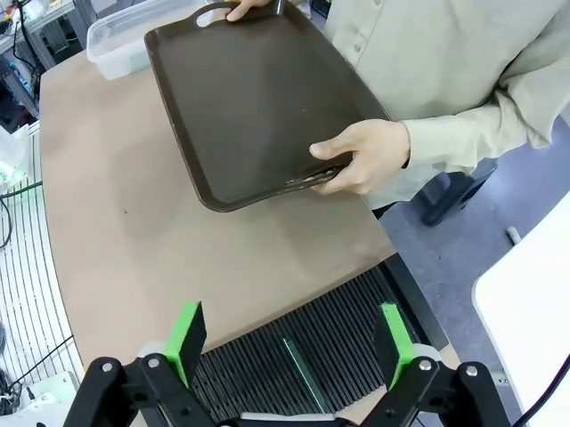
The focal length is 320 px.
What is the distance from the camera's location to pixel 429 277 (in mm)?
1429

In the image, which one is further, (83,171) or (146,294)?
(83,171)

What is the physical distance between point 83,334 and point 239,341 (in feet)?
0.96

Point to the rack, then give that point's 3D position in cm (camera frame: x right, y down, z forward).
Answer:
[257,360], at (-4.2, 21.6, 45.9)

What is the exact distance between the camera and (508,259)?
54.9 cm

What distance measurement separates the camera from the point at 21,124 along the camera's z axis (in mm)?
1560

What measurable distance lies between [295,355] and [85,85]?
81.4 cm

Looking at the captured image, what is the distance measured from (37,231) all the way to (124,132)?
1.244 ft

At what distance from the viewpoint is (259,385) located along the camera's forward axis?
445 mm

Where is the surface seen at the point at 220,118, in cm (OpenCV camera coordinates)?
(-9.0, -14.2, 42.5)

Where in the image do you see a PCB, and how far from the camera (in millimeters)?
(303, 369), 456 millimeters

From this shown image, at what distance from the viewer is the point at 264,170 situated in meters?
0.40

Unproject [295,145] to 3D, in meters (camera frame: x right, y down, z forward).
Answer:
(0.013, -0.100, 0.418)

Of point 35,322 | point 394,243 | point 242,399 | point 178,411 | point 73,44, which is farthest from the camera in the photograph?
point 73,44

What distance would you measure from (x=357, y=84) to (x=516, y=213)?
5.662 feet

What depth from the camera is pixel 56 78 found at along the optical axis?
0.69m

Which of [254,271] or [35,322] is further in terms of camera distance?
[35,322]

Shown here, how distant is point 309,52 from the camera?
1.602ft

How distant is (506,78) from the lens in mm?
358
